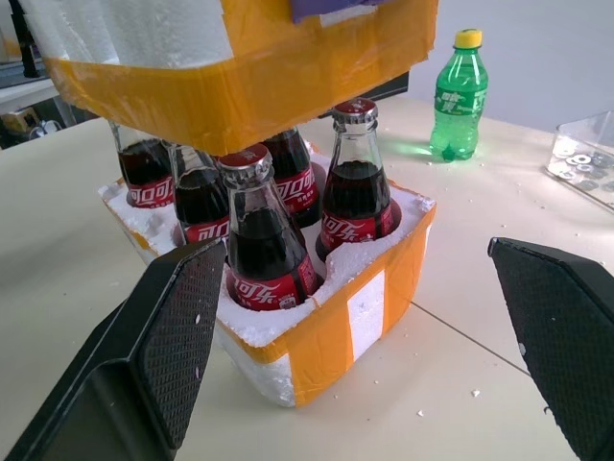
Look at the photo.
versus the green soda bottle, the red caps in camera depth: closer
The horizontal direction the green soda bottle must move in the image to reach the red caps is left.
